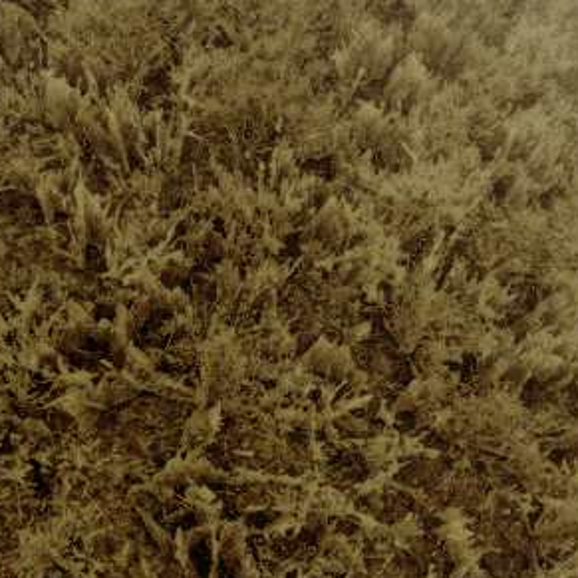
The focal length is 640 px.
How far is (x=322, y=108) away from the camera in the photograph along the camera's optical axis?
3562 millimetres

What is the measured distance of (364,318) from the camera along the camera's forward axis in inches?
138

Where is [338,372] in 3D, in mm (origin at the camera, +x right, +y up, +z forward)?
(271, -436, 3237)

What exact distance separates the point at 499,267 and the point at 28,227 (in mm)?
2451

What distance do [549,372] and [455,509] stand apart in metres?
0.99

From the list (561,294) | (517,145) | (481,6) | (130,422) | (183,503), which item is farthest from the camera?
(481,6)

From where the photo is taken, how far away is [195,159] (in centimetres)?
380

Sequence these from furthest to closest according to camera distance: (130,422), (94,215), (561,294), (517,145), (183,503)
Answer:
(517,145) → (561,294) → (94,215) → (130,422) → (183,503)

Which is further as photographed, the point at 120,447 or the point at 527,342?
the point at 527,342

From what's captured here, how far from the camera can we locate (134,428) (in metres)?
2.99

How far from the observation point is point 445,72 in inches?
182

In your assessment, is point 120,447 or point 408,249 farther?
point 408,249

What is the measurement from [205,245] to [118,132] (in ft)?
2.25

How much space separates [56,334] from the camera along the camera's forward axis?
9.64 feet

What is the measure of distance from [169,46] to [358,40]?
45.8 inches

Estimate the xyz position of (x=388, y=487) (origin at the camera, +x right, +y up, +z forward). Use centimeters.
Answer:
(48, -95, 294)

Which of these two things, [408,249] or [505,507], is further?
[408,249]

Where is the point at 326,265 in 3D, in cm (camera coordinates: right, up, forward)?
(21, 11, 324)

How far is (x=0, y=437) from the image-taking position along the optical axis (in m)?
2.70

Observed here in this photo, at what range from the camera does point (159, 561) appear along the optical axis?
2.73 meters

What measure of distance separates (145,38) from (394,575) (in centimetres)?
312

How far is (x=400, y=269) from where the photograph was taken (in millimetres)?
3069

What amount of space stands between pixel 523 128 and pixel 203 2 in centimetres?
212
